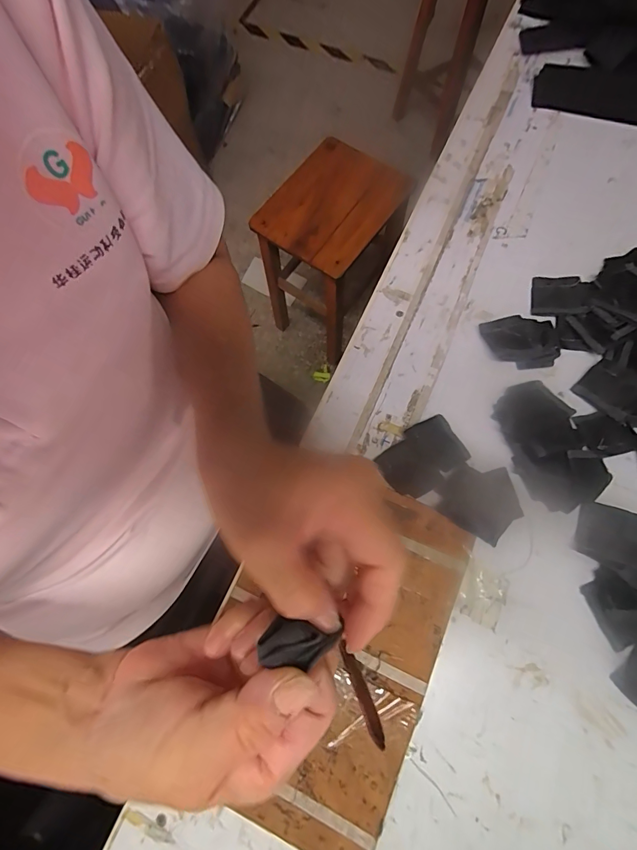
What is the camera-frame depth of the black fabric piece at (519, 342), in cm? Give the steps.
Edges: (483, 342), (559, 342)
True size across the view ≈ 7.9 cm
Size in pixels = 559 - 483 = 76 px
Focal length ≈ 390 px
Depth = focal length × true size / size in pixels = 390 × 7.9 / 76 = 40.5 cm
